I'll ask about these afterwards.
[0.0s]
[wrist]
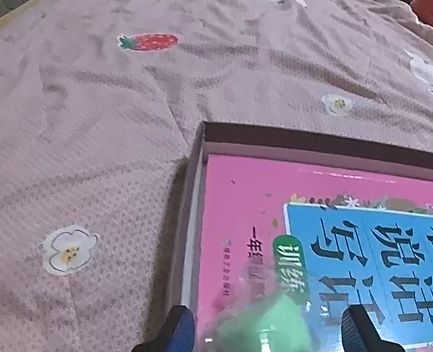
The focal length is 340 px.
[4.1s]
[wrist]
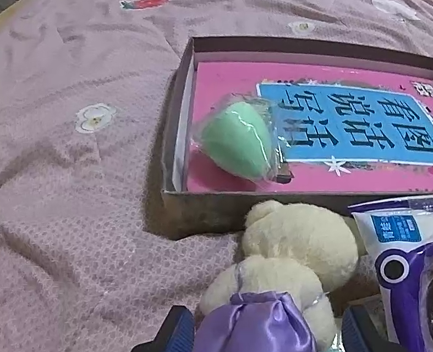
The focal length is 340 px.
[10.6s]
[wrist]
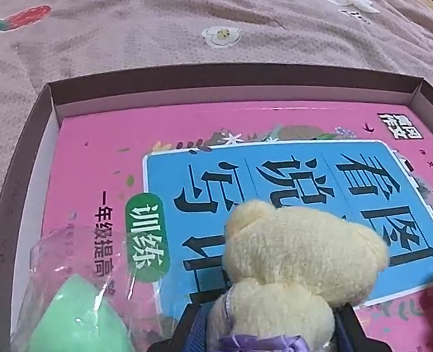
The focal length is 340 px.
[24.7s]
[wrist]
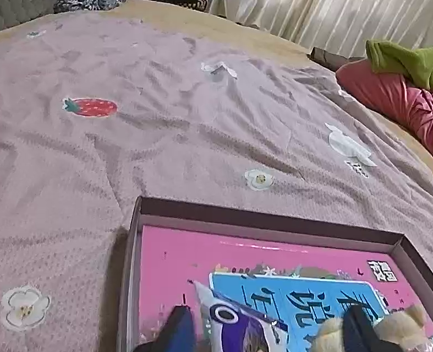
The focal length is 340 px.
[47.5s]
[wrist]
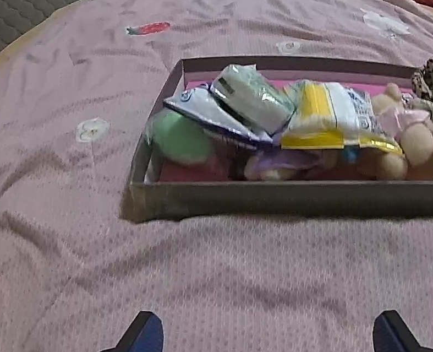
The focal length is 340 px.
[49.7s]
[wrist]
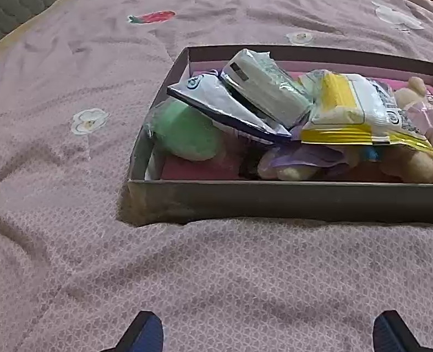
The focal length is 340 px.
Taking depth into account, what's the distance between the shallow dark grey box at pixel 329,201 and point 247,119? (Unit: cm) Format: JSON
{"estimate_cm": 6.6}
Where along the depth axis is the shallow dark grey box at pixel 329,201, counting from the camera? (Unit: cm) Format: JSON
{"estimate_cm": 17.8}
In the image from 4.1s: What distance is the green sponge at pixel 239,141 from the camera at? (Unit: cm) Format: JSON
{"estimate_cm": 19.7}
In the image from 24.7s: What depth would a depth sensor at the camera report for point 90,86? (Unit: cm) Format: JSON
{"estimate_cm": 47.2}
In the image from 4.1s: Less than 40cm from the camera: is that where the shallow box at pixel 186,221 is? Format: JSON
{"estimate": true}
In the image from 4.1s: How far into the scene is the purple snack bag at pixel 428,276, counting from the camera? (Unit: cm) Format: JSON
{"estimate_cm": 11.8}
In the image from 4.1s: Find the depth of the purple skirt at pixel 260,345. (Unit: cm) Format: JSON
{"estimate_cm": 10.6}
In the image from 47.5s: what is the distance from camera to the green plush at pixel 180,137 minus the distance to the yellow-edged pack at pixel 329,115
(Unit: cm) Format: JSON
{"estimate_cm": 4.3}
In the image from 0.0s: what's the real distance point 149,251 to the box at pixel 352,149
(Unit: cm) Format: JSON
{"estimate_cm": 18.3}
